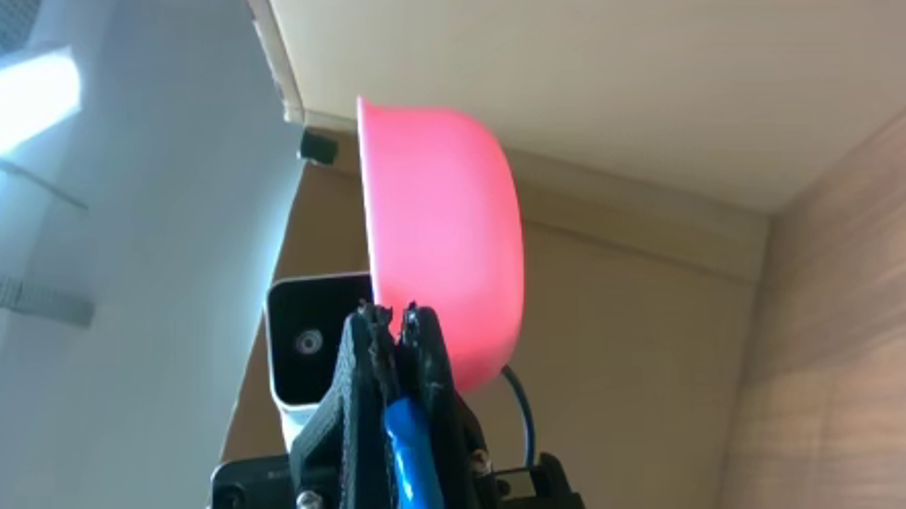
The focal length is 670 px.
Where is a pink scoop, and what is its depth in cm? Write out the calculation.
Location: (444, 248)
Edges: (368, 249), (521, 235)
Size in the image = sqrt((521 - 368)**2 + (249 - 235)**2) = 154 px
Physical size ~ 3.5 cm
Distance = focal length * physical size / size in the image = 670 * 3.5 / 154 = 15.2 cm
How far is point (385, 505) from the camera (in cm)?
10.1
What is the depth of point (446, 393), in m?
0.108
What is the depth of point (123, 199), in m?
2.567
